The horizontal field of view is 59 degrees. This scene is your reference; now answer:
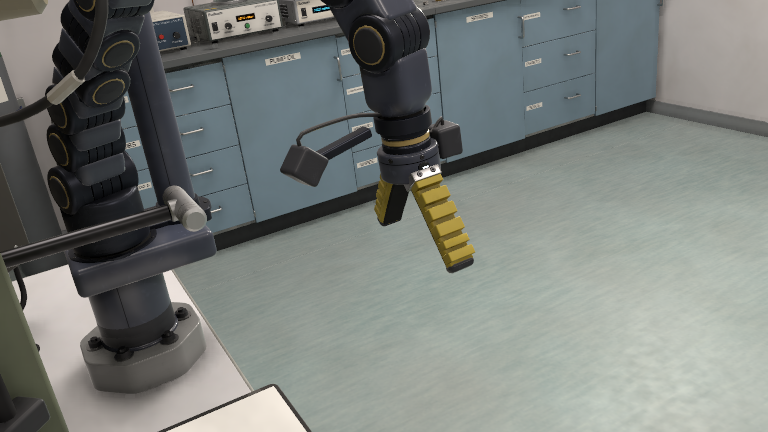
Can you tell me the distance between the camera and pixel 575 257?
2641 millimetres

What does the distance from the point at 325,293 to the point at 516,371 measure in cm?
85.9

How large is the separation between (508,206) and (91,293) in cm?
249.5

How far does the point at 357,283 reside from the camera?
8.707 ft

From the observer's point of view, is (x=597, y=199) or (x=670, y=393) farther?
(x=597, y=199)

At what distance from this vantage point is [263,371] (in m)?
2.19

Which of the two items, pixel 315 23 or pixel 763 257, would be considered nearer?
pixel 763 257

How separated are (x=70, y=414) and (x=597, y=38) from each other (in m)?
3.50

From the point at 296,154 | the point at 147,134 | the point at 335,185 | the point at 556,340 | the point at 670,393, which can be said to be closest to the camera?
the point at 296,154

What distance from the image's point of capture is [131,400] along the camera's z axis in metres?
0.89

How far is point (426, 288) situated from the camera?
2557mm

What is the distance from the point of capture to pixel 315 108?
303.4 cm

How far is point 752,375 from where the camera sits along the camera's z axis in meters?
1.91

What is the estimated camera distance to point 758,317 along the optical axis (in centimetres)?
215.0

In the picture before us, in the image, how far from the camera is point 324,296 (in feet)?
8.50

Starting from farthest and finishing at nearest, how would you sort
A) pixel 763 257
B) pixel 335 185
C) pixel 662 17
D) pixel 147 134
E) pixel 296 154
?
pixel 662 17 → pixel 335 185 → pixel 763 257 → pixel 147 134 → pixel 296 154

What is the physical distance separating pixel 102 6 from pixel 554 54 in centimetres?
339.3

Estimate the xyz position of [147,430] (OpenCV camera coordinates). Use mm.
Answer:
(-289, 262, 832)

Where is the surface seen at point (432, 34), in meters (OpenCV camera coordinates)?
(0.230, -0.860, 3.224)

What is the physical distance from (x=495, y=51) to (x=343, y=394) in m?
2.06

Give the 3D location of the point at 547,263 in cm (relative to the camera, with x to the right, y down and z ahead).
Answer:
(63.0, 18.3, 262.4)

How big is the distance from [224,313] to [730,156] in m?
2.56

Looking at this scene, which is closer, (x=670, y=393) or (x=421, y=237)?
(x=670, y=393)
